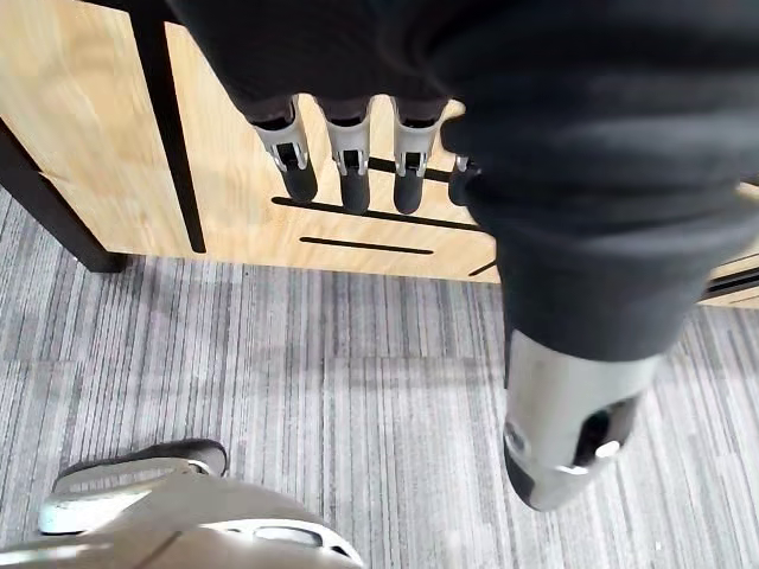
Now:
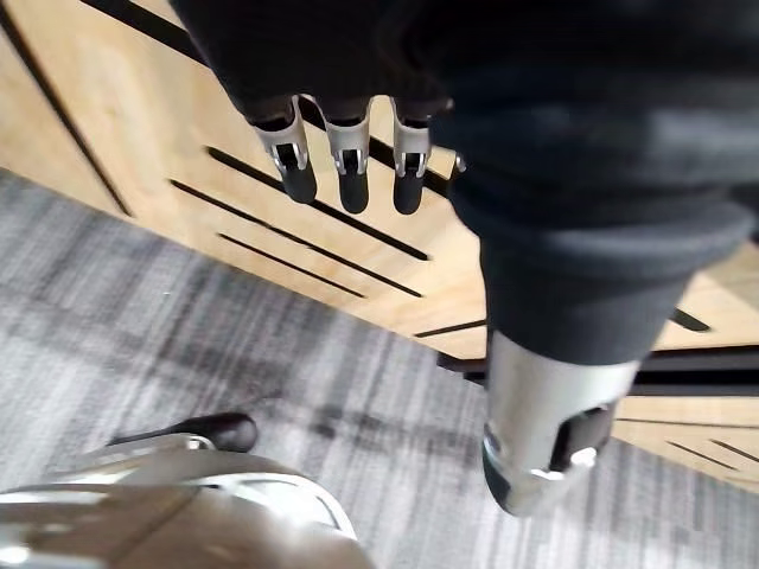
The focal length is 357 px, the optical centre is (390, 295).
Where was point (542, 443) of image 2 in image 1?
on the gripper
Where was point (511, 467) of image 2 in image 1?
on the gripper
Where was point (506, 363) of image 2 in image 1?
on the gripper
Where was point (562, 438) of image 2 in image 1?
on the gripper
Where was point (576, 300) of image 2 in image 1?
on the gripper
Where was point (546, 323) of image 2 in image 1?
on the gripper
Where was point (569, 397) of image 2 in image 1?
on the gripper
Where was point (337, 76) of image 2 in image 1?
on the gripper
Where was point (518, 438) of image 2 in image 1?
on the gripper
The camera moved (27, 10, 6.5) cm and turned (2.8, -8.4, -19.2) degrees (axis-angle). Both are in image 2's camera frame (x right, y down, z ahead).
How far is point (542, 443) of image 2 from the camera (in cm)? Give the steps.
Match in image 1: it moves with the camera, so can't triangulate
Depth ≈ 8.6 cm
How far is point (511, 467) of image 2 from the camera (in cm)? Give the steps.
Match in image 1: it moves with the camera, so can't triangulate
Depth ≈ 10.1 cm
